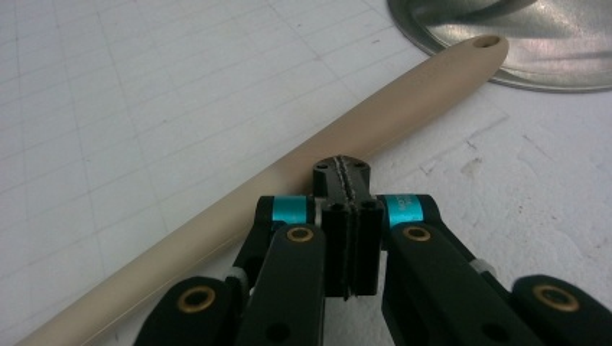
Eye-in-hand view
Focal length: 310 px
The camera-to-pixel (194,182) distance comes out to 12.2 cm.
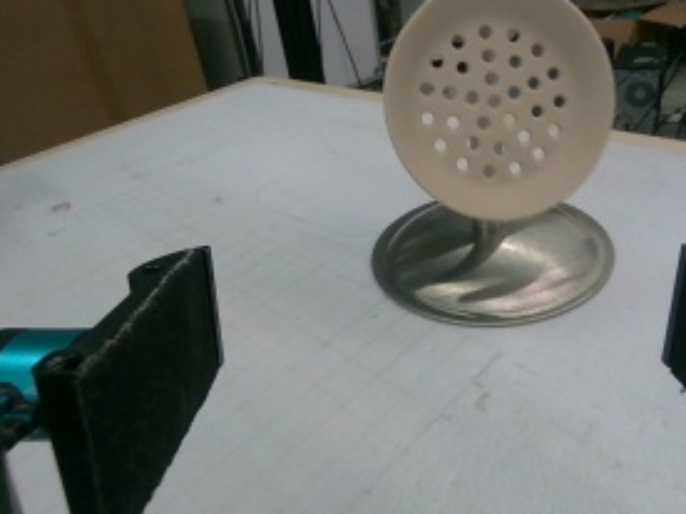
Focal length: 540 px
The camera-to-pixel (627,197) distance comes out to 34.9 cm.
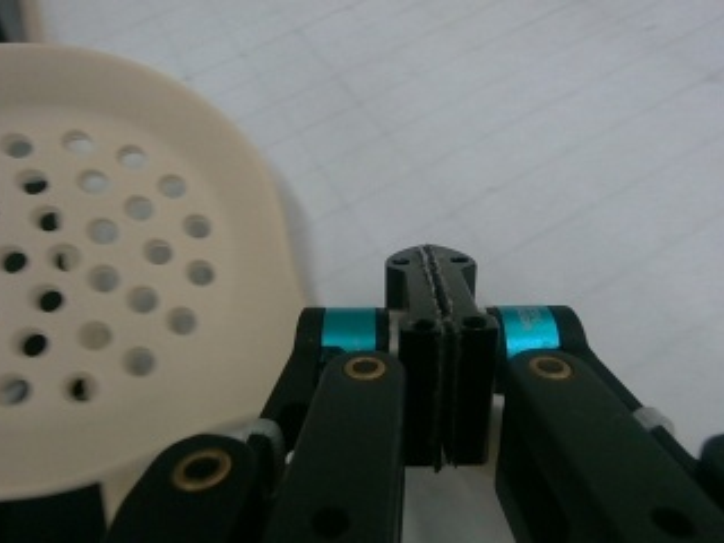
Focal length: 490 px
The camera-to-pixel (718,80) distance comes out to 14.0 cm.
